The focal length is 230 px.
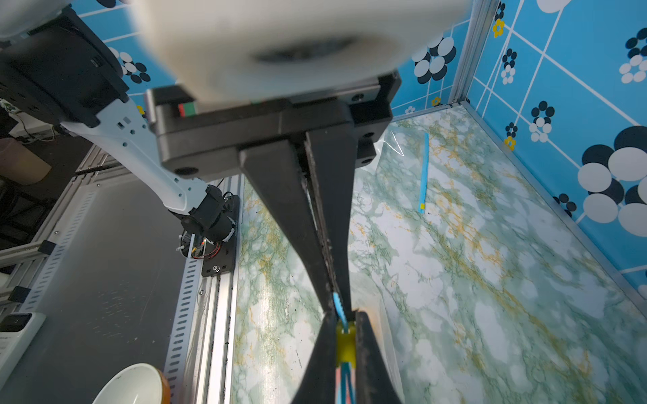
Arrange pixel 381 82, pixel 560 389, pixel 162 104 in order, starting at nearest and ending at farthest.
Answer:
pixel 162 104 < pixel 381 82 < pixel 560 389

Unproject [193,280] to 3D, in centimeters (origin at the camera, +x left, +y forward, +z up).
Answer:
(31.0, 49.0, -16.8)

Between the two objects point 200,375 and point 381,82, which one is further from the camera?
point 200,375

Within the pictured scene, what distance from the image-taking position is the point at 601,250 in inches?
17.22

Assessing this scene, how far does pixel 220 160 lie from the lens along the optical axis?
0.09m

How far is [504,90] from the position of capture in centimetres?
57.7

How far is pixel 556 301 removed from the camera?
0.41 m

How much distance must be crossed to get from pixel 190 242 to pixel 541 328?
72.0 centimetres

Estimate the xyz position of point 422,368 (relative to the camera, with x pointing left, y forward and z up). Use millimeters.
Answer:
(-141, 371, -262)

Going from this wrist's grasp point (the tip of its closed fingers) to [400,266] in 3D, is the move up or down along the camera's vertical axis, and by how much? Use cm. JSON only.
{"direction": "down", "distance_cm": 8.1}

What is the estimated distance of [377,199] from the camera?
560 millimetres

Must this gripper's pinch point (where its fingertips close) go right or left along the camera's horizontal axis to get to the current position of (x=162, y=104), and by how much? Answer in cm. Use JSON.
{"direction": "left", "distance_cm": 6.4}

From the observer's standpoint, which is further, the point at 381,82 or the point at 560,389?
the point at 560,389

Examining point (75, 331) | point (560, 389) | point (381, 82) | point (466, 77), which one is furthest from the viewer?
point (466, 77)

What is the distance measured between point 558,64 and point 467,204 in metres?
0.30

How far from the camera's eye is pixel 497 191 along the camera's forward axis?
1.780ft

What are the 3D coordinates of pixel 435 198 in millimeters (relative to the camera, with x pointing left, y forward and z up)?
(-239, 548, -1)

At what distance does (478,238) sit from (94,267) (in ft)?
2.87

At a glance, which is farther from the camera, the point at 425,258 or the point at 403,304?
the point at 425,258

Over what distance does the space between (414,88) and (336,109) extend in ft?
2.31

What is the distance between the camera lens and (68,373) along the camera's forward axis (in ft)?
1.36

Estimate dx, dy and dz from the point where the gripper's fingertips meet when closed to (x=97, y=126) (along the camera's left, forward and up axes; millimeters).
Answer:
(296, 184, 132)

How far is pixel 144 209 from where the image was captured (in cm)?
61.1

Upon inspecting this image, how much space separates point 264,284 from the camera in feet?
1.55

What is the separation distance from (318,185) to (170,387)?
0.51 m

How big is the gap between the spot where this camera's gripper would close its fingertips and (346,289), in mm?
15

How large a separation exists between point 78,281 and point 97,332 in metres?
0.15
